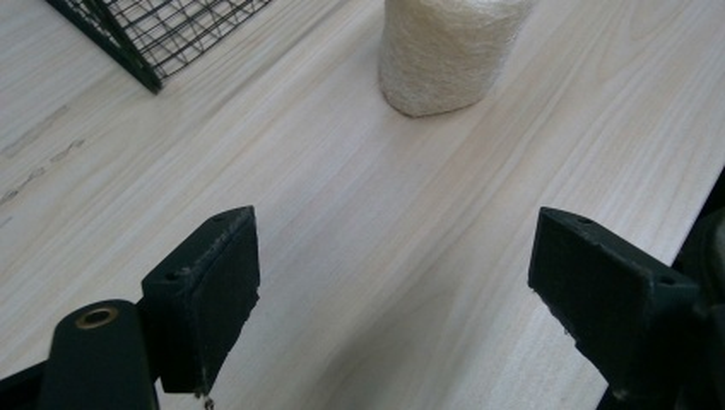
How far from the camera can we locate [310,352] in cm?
15.3

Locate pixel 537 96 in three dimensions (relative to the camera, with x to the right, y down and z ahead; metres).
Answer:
(0.093, -0.058, 0.197)

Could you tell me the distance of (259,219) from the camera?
17.6 centimetres

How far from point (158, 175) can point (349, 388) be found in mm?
138

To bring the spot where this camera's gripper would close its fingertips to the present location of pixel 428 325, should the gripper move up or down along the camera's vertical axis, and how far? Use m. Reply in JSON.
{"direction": "down", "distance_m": 0.043}

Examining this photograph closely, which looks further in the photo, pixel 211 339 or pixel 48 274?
pixel 48 274

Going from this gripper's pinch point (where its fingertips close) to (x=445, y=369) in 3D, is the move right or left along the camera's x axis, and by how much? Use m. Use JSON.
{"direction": "right", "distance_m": 0.024}

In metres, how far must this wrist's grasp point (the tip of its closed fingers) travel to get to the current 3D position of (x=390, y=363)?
0.068

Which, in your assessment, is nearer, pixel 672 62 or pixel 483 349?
pixel 483 349

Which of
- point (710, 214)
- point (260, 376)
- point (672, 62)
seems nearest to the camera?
point (260, 376)

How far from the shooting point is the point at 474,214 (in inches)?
6.80

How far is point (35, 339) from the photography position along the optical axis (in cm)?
15.9

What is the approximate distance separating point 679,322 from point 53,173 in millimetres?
250

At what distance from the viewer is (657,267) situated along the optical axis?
0.067 metres

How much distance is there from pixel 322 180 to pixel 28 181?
0.151 m

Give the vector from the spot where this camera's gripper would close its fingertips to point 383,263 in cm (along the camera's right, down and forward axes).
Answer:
(0.0, 1.9, 5.2)

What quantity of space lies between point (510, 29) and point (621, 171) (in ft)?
0.308

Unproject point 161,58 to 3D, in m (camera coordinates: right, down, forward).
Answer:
(-0.117, -0.085, 0.215)

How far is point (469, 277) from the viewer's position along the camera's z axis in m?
0.162

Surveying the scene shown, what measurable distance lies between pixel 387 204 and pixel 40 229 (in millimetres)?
168

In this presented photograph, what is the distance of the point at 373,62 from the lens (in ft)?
0.686

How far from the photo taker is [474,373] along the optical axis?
5.82 inches

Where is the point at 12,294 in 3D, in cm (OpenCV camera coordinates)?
(-15.8, 4.0, 16.6)

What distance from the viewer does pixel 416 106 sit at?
0.185 meters

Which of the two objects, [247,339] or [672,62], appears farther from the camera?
[672,62]

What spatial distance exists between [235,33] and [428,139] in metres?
0.134

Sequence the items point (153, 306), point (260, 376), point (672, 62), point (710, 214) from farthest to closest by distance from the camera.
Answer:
point (672, 62) > point (710, 214) > point (260, 376) > point (153, 306)
